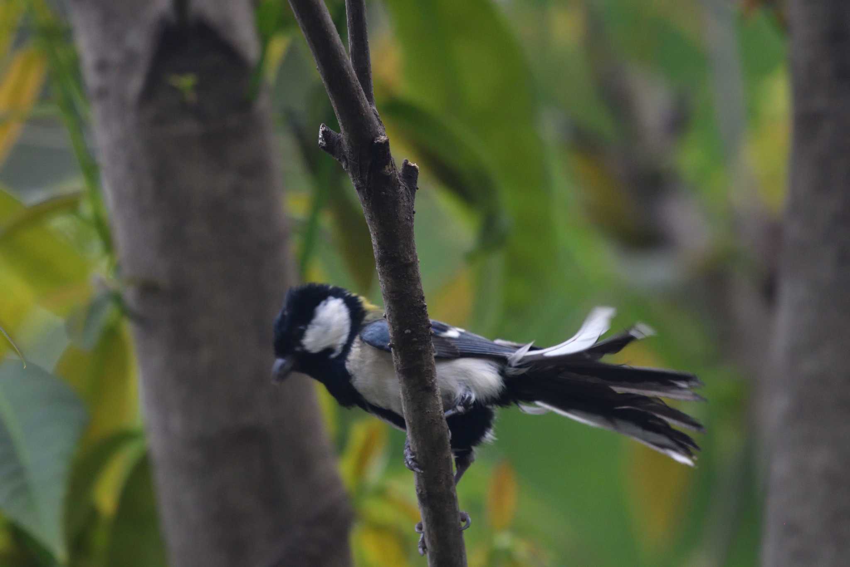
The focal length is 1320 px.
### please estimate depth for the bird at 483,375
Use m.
About 0.403 meters from the camera.

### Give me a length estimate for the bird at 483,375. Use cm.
About 13.3 centimeters, I think.

